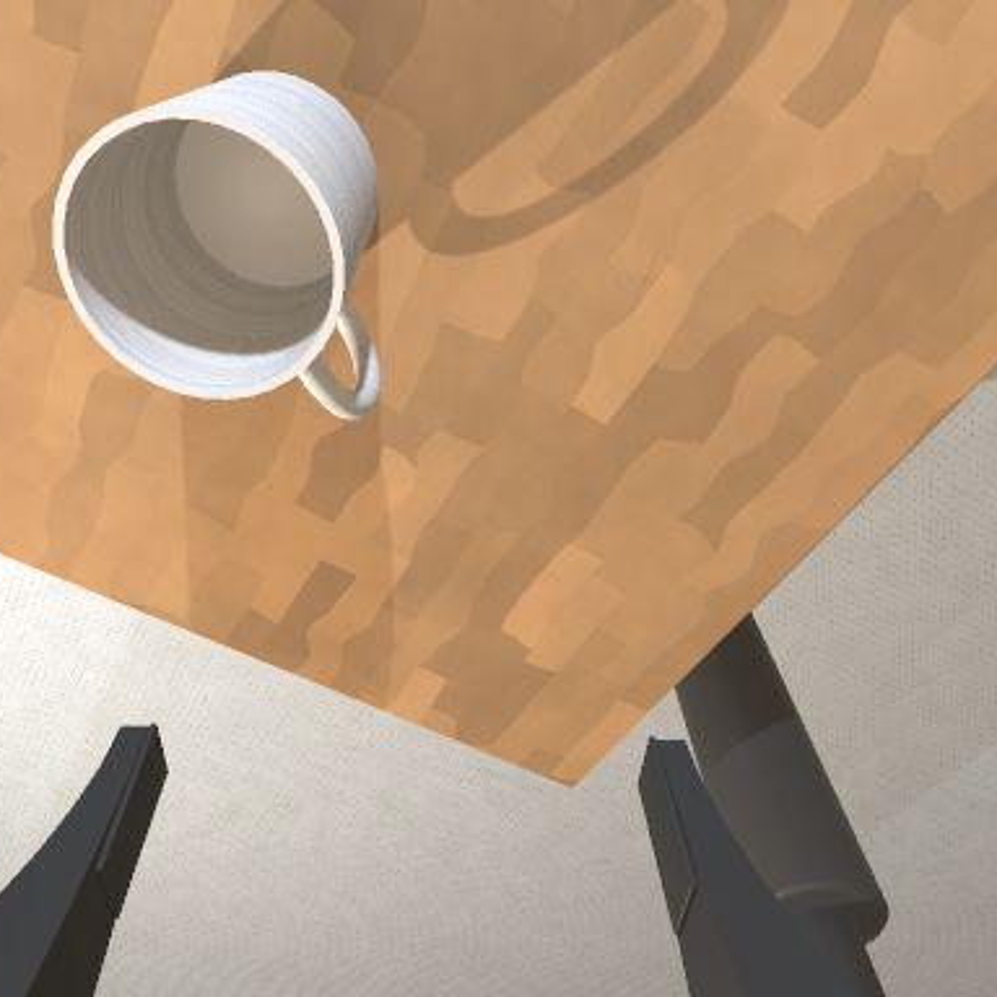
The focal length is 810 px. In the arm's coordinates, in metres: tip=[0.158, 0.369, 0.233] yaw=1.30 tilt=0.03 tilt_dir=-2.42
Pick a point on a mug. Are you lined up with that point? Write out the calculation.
Mug: at (224, 240)
Going straight down, the gripper lands at: (438, 307)
Offset right in the picture ≈ -0.088 m
Offset up in the picture ≈ 0.028 m
Picture right, in the arm's axes = (cos(yaw), sin(yaw)) = (cos(1.30), sin(1.30)) = (0.267, 0.964)
Picture up, in the arm's axes = (-sin(yaw), cos(yaw)) = (-0.964, 0.267)
Move = offset right × picture right + offset up × picture up = -0.088 × (0.267, 0.964) + 0.028 × (-0.964, 0.267) = (-0.050, -0.077) m
New position = tip + move = (0.158, 0.369) + (-0.050, -0.077) = (0.108, 0.292) m
Length of the move = √((-0.050)² + (-0.077)²) = 0.092 m
Lined up (within 0.02 m)? 0.092 ≥ 0.02, so no
